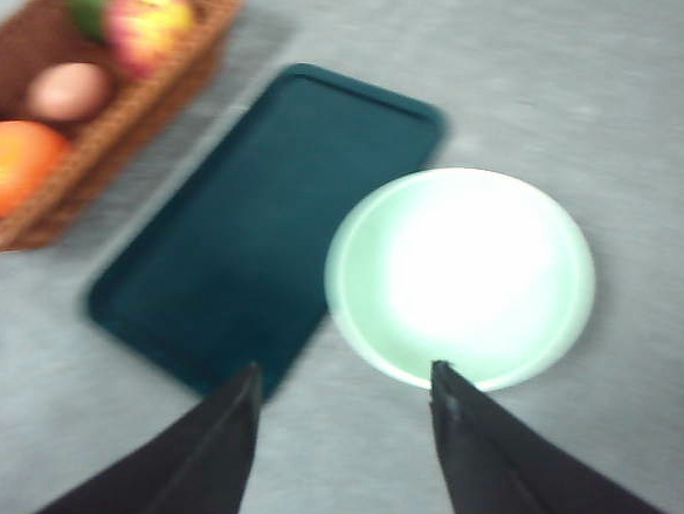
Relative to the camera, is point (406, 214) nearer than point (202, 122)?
Yes.
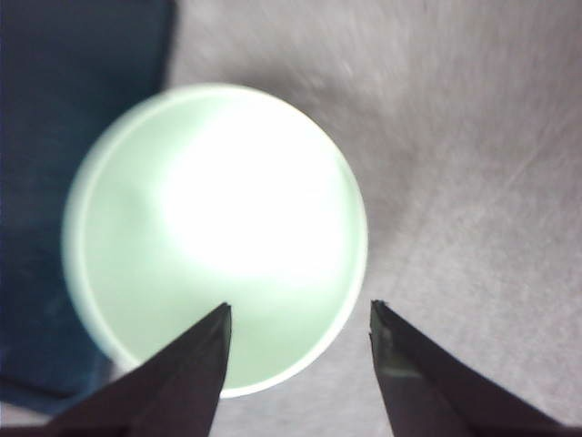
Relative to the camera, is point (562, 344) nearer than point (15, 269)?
Yes.
